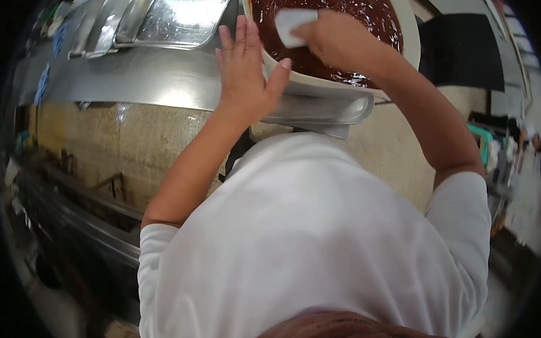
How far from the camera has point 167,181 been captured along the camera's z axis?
0.838ft

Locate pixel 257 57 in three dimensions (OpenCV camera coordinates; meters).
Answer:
(-0.018, -0.151, 0.214)

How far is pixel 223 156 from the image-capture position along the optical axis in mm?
270

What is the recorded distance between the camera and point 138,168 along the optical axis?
1309 mm

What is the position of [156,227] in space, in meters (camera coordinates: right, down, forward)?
(-0.168, 0.086, 0.223)

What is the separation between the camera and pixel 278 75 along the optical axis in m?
0.221

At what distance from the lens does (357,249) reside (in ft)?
0.443

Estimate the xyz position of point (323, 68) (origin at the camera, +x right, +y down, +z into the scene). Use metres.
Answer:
(0.093, -0.179, 0.281)

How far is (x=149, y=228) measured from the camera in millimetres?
228

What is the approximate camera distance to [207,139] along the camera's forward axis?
0.257 meters

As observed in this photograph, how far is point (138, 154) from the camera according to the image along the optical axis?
1.270 metres

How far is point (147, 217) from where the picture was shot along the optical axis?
0.249 metres
